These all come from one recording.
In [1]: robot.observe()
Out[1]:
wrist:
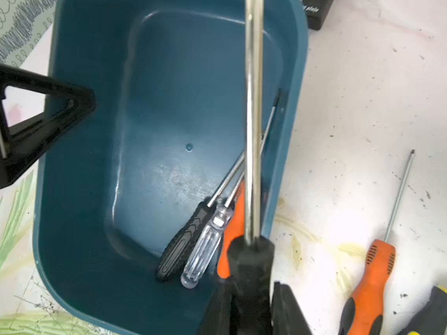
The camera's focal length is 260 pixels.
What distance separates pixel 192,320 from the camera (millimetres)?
209 millimetres.
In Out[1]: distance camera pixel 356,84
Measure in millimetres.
227 millimetres.
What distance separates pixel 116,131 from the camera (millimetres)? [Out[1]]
251 millimetres.
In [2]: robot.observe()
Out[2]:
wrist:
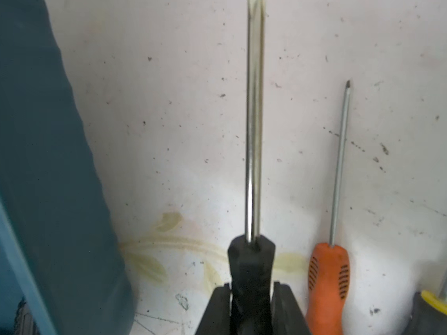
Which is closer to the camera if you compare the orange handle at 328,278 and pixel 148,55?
The orange handle at 328,278.
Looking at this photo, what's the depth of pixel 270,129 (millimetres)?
136 millimetres.
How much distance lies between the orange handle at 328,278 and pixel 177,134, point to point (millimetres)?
105 millimetres.
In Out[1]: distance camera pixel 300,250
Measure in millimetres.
223 millimetres.
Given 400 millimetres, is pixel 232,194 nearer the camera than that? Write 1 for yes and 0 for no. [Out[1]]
1
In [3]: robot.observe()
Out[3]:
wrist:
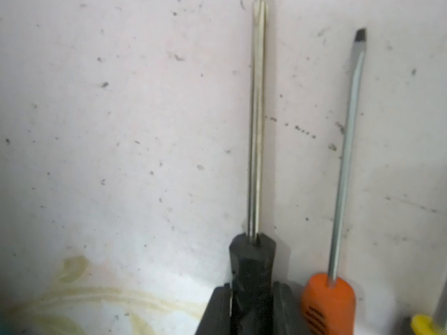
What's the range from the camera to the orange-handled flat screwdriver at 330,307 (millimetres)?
84 millimetres.
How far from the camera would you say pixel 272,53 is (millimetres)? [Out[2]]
132 millimetres.
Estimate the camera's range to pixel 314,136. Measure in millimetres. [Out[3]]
84 millimetres.
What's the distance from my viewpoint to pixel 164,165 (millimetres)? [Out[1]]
248 millimetres.
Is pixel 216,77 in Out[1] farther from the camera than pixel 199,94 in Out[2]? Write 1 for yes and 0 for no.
1
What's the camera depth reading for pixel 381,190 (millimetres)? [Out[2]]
119 millimetres.
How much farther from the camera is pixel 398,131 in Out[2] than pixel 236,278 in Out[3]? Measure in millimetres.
27 millimetres.
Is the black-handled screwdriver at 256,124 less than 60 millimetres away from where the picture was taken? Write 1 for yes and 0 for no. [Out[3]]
0
